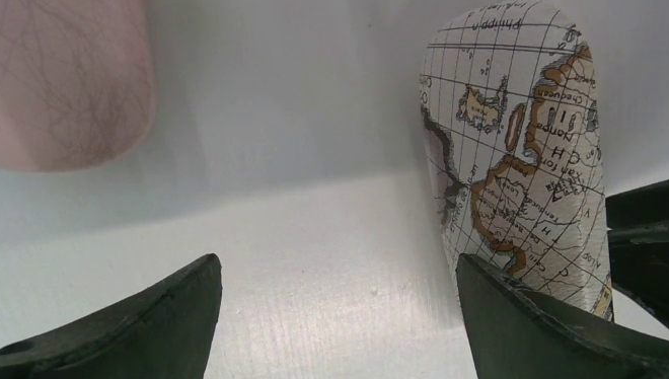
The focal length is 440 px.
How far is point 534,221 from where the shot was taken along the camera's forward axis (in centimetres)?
12.0

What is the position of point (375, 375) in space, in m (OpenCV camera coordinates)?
(0.020, 0.090, 0.205)

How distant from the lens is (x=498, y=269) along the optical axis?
132 millimetres

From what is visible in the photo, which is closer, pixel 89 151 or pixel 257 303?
pixel 89 151

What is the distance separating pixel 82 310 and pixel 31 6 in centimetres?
11.3

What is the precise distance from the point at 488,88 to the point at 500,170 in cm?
2.4

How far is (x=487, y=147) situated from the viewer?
12.9 centimetres

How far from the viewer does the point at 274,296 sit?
187 millimetres

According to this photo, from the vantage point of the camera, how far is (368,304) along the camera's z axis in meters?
0.197

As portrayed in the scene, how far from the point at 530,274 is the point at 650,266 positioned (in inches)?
2.60

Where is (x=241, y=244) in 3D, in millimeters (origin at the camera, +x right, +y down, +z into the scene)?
(-38, 23, 180)

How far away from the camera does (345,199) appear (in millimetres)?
184

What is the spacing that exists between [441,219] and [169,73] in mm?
112

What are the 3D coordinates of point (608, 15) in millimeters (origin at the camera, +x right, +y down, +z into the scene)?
(120, -76, 190)

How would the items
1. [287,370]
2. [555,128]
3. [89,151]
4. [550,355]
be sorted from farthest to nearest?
[287,370]
[89,151]
[555,128]
[550,355]

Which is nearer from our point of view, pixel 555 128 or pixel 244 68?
pixel 555 128

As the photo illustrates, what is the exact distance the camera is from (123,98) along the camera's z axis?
0.132 meters

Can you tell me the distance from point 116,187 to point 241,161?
47mm

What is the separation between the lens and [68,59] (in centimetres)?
12.3

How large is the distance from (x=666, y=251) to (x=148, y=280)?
0.194 meters

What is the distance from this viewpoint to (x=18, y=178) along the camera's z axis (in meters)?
0.158

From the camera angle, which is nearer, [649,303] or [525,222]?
[525,222]

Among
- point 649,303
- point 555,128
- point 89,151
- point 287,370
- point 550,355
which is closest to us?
point 550,355
